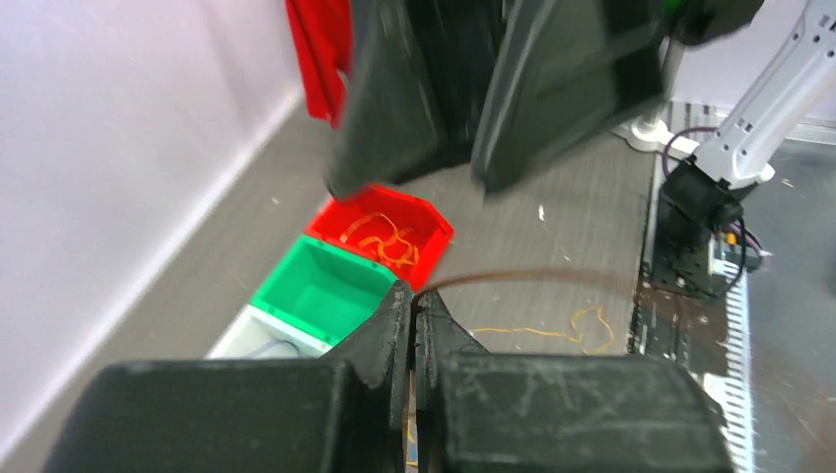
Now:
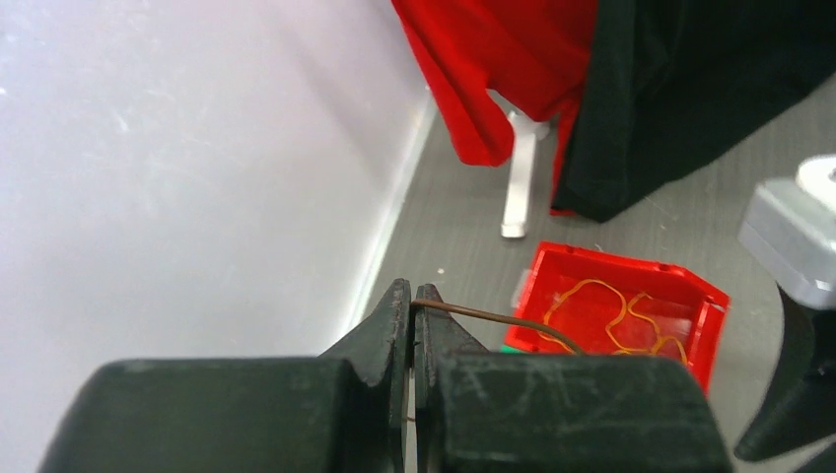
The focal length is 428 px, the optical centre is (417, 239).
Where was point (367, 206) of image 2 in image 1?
[227, 142]
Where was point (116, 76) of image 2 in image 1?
out of view
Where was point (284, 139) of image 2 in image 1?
[171, 56]
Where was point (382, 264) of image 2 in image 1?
[227, 191]
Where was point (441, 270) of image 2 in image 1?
[276, 201]
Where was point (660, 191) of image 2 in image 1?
[438, 173]
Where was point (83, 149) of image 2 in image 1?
out of view
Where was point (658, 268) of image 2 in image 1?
[413, 199]
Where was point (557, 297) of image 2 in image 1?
[353, 225]
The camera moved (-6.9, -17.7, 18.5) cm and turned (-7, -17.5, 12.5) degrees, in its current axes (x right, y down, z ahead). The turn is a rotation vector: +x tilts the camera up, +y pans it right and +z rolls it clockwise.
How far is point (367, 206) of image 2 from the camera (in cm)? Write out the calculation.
Match in image 1: (227, 142)
Lens distortion: small
Corrected for the turn = (227, 142) rotated by (7, 17.5, -12.5) degrees = (344, 124)
Parallax in y = 124 - 206 = -82 px
Pixels from centre = 124 - 239 = -115 px
Depth = (focal length × move down - pixels from centre × move ahead) / parallax = (428 × (-17.7) - (-115) × 18.5) / (-82) = (-7575.6 - (-2127.5)) / (-82) = -5448.1 / (-82) = 66.4 cm
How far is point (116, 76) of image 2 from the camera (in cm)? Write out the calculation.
Match in image 1: out of view, so can't triangulate
Depth by eye ≈ 37.4 cm
